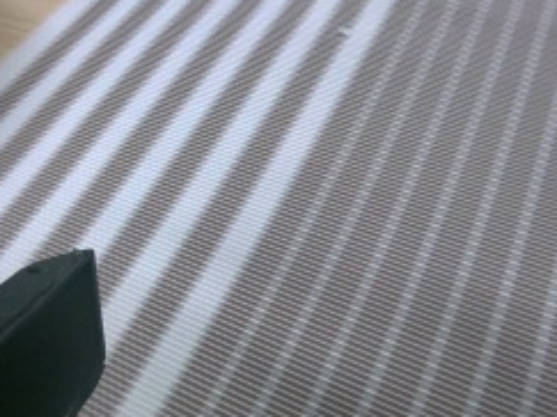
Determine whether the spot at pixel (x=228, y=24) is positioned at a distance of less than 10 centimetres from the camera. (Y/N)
N
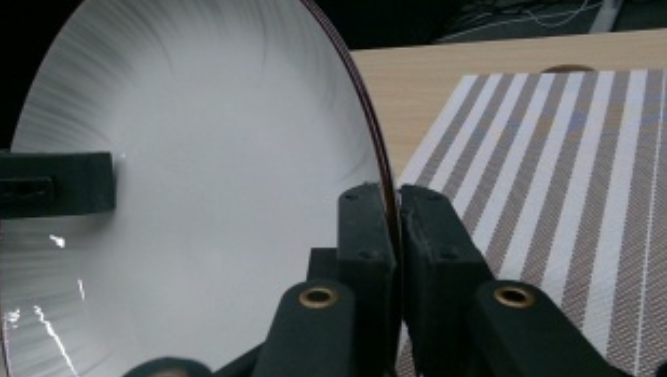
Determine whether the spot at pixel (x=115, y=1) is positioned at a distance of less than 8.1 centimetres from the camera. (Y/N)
N
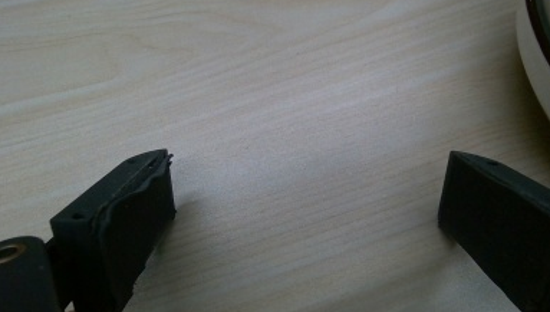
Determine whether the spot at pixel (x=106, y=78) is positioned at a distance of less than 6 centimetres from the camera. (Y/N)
N
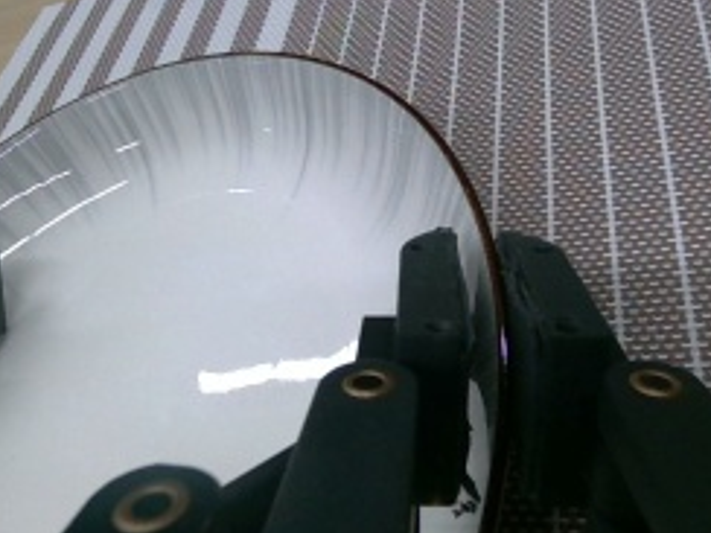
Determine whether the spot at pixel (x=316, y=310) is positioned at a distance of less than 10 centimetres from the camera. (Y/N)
N
